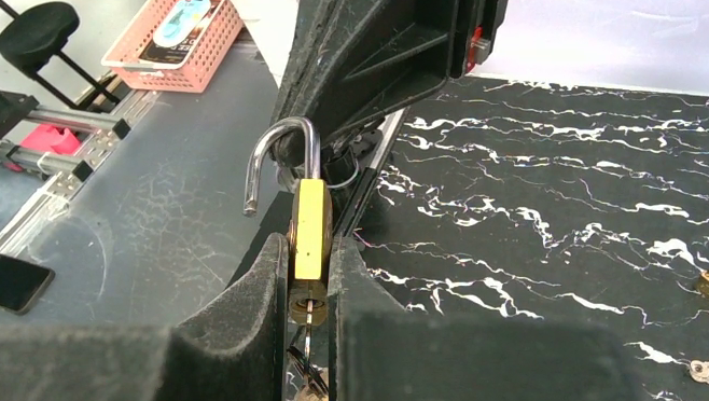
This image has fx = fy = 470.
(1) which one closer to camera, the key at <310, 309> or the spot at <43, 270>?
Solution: key at <310, 309>
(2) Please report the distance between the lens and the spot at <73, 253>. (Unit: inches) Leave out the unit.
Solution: 27.8
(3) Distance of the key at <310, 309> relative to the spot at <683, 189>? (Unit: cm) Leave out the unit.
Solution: 58.8
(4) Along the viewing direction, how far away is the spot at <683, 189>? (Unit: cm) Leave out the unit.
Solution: 55.8
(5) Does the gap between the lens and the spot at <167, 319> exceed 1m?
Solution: no
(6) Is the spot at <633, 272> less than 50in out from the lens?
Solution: yes
